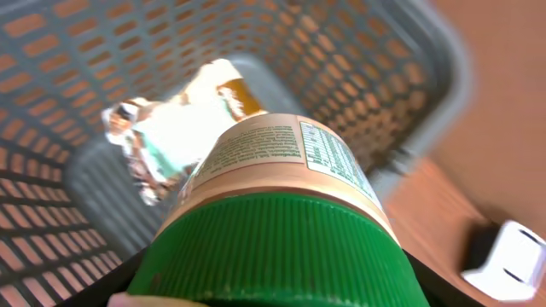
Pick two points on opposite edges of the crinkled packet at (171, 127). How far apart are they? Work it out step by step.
Physical size ≈ 22.1 cm
Endpoints: (126, 159), (242, 78)
Size in pixels = √((242 − 126)² + (159 − 78)²) = 141 px
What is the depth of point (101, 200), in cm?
37.3
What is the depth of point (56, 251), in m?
0.24
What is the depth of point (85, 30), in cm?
24.8
